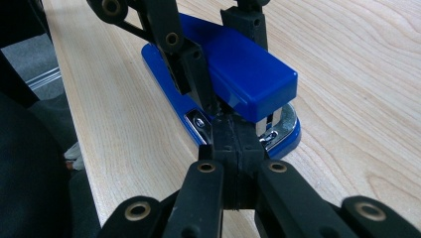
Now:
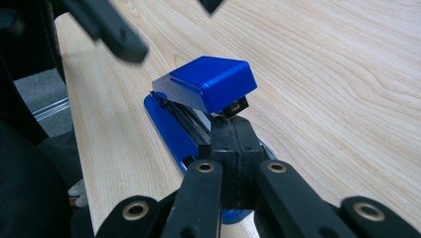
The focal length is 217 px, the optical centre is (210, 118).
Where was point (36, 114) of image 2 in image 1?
[29, 83]
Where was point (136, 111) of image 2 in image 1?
[132, 64]
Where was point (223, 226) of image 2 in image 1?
hidden
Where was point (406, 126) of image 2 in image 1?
out of view
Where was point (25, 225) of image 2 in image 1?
[18, 185]
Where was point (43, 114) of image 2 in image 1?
[36, 83]
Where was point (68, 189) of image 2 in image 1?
[63, 153]
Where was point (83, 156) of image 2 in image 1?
[75, 112]
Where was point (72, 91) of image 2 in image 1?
[59, 45]
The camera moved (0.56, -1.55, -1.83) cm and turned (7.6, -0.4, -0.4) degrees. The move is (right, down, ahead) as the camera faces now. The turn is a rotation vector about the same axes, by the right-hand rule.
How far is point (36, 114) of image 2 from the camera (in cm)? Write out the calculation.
Same point in image 1: (29, 83)
Lens distortion: small
With the camera's turn undone = (29, 83) rotated by (-7.6, 0.4, 0.4) degrees = (34, 111)
Parallax in y = 111 - 114 = -3 px, too small to triangulate
Depth by eye ~ 120.7 cm
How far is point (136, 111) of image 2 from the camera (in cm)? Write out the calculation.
Same point in image 1: (132, 64)
Lens distortion: small
With the camera's turn undone = (132, 64) rotated by (-7.6, 0.4, 0.4) degrees = (136, 93)
Parallax in y = 93 - 111 = -18 px
Pixels from centre = 93 - 118 = -25 px
Depth = (focal length * move down - pixels from centre * move ahead) / parallax = (217 * (-1.55) - (-25) * (-1.83)) / (-18) = (-336.35 - 45.75) / (-18) = -382.1 / (-18) = 21.2 cm
